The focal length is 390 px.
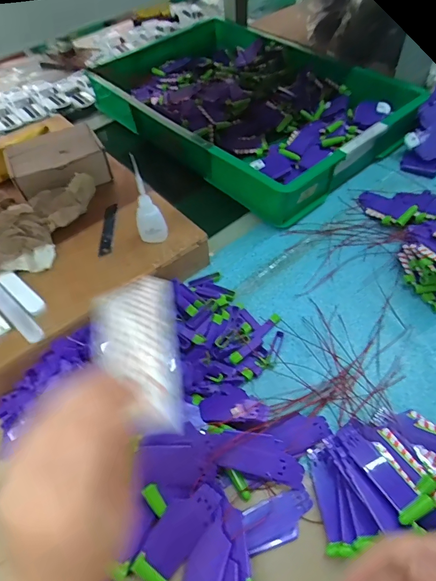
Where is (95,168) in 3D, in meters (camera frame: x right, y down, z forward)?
(-0.175, -0.174, 0.551)

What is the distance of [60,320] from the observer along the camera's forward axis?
435 millimetres

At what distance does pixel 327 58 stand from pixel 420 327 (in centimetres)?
51.1

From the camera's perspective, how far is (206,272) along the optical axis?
53.8cm

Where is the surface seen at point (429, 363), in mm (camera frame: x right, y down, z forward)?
(252, 87, 457)

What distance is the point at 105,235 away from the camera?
509 mm

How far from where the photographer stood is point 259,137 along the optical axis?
68.7cm

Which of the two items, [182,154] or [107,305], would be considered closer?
[107,305]

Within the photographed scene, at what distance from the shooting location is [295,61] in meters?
0.714

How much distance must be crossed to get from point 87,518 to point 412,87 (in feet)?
2.225

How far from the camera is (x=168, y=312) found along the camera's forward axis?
326 millimetres

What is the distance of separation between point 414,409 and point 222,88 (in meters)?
0.615

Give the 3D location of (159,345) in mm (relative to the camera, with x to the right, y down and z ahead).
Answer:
(-43, 41, 284)

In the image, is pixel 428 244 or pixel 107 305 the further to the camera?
pixel 428 244

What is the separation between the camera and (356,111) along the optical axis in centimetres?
63.5

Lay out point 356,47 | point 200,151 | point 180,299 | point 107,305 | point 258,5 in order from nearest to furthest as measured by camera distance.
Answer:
1. point 107,305
2. point 180,299
3. point 200,151
4. point 356,47
5. point 258,5

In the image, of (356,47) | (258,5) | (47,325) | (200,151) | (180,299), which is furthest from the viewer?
(258,5)

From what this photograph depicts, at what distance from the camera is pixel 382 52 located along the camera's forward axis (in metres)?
0.680

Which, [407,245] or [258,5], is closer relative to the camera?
[407,245]

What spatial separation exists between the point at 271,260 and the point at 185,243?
0.131 m

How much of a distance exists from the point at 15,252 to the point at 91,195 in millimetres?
135

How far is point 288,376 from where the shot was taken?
43.2cm

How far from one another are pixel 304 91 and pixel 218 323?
1.591 feet
